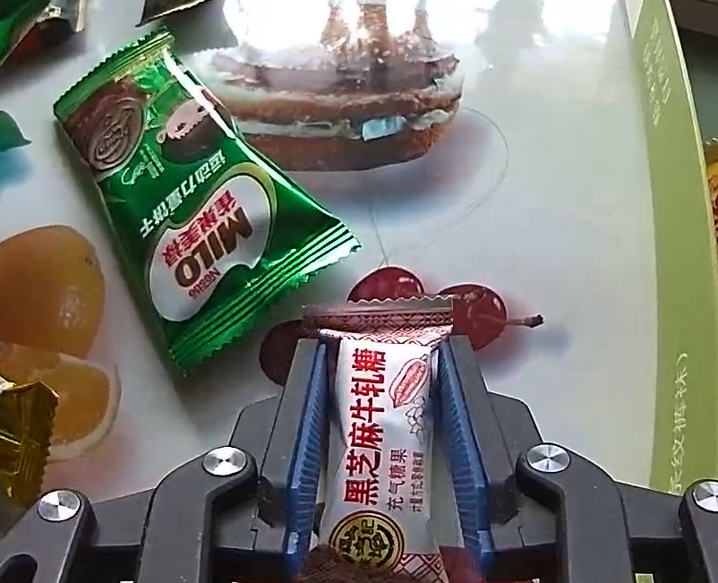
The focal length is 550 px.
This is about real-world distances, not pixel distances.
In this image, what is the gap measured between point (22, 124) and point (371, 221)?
0.15 meters

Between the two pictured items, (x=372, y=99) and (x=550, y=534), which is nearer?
(x=550, y=534)

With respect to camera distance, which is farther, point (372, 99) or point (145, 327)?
point (372, 99)

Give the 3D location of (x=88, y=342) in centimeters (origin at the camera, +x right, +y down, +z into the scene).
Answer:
(-7.6, 1.6, 14.2)

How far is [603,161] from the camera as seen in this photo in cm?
14.9

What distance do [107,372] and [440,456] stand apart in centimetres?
9.0

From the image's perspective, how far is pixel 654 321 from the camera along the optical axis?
128mm

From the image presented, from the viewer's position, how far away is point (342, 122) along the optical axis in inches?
6.49

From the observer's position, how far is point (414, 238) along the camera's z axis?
5.73 inches

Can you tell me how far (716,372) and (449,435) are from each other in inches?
2.05

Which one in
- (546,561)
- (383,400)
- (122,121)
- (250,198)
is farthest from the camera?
(122,121)

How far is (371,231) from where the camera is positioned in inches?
5.81

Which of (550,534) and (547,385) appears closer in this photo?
(550,534)

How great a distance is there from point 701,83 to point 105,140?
202 mm

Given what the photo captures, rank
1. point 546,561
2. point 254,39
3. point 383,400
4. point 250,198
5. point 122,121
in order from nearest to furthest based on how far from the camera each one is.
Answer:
1. point 546,561
2. point 383,400
3. point 250,198
4. point 122,121
5. point 254,39

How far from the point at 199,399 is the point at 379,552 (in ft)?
0.20

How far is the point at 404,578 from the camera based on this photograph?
0.313ft

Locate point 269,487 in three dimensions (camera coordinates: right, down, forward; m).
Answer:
(-0.013, 0.030, 0.079)

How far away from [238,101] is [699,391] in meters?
0.16

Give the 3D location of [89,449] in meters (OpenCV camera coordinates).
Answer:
(-0.071, 0.044, 0.130)

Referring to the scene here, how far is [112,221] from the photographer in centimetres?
14.8

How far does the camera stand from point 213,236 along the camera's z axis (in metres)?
0.14

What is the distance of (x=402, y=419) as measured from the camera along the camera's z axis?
0.352 ft
